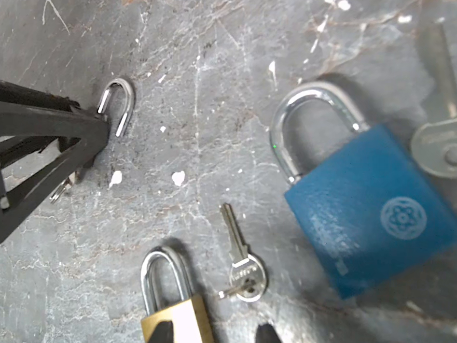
Suppose a fan blew on the blue padlock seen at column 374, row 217 from the side that faces the centre of the picture. Which way would it get pushed, right or left? -> right
Where should a highlight box go to cover the blue padlock, left or right? -> right
